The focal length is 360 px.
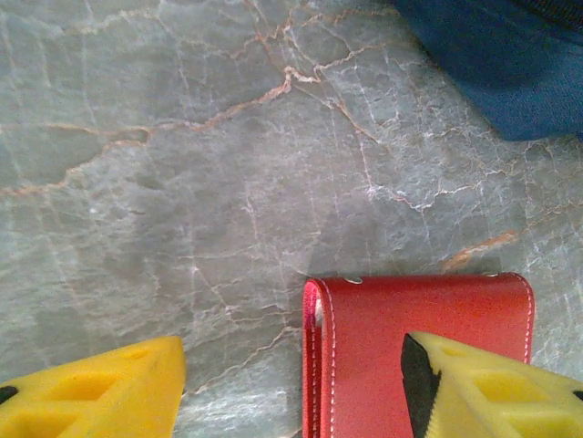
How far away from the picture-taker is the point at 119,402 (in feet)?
0.209

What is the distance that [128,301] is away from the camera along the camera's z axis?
10.5cm

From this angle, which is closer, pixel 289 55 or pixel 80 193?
pixel 80 193

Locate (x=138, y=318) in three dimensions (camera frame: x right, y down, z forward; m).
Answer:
(-0.044, 0.029, 0.106)

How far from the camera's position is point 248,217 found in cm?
12.1

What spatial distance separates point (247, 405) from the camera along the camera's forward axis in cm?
11.9

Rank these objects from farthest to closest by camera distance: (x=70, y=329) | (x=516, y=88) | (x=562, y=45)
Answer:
(x=516, y=88)
(x=562, y=45)
(x=70, y=329)

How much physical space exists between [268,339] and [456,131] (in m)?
0.123

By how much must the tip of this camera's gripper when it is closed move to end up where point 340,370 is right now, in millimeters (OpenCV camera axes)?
(16, 14, 22)

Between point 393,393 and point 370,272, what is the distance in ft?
0.142

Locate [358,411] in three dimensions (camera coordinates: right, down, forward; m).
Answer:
(0.024, 0.063, 0.117)

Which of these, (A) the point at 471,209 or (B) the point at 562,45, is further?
(A) the point at 471,209

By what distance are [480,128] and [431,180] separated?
0.136 feet

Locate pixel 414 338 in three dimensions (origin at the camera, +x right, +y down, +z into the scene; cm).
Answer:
(3.0, 2.8, 8.4)

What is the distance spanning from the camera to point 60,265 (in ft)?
0.323

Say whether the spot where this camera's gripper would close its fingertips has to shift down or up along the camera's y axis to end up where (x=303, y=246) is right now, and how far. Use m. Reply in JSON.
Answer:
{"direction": "up", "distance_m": 0.025}

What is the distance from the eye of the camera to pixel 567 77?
130 mm

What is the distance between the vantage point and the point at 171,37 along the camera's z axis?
0.368 ft

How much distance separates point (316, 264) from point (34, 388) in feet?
0.289

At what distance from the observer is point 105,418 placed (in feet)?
0.195

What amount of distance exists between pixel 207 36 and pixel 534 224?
178 millimetres

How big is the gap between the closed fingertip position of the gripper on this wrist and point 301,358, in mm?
37

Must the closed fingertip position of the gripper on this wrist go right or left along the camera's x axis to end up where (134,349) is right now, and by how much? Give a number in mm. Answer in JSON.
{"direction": "left", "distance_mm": 37}

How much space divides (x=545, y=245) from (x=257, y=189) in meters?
0.160

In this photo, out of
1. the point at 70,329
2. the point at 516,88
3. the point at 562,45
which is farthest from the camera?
the point at 516,88

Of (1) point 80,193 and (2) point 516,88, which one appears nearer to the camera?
(1) point 80,193

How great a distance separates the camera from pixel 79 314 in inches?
3.94
